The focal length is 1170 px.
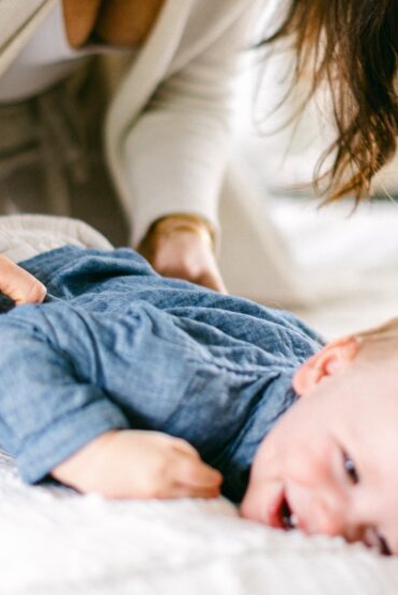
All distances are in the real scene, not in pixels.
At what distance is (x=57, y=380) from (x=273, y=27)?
92cm

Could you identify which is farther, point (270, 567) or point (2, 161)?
point (2, 161)

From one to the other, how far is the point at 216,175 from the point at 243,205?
22cm

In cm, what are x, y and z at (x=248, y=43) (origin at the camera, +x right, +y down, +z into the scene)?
(7, -37, 168)

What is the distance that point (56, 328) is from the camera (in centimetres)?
87

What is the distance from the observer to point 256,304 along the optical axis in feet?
3.57

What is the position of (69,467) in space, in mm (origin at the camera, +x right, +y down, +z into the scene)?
(-89, 117, 825)

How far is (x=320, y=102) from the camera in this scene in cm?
152

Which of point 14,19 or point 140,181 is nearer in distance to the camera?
point 14,19

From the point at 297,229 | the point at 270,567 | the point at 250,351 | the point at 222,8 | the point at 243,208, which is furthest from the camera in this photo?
the point at 297,229

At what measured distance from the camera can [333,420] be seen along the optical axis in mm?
811

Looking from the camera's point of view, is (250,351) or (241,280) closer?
(250,351)

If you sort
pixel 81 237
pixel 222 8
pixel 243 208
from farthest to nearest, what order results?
pixel 243 208, pixel 222 8, pixel 81 237

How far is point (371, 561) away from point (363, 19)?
789 mm

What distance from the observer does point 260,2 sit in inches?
64.0

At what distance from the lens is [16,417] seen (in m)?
0.83

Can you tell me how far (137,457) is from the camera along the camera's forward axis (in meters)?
0.81

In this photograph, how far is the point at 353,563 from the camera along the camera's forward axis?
0.75m

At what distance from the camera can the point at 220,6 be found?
157 cm

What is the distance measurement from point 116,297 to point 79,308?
0.34 ft

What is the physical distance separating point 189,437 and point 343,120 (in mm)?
663

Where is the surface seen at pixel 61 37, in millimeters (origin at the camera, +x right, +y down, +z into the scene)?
(-173, -325, 1457)

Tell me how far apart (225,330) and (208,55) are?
755 millimetres
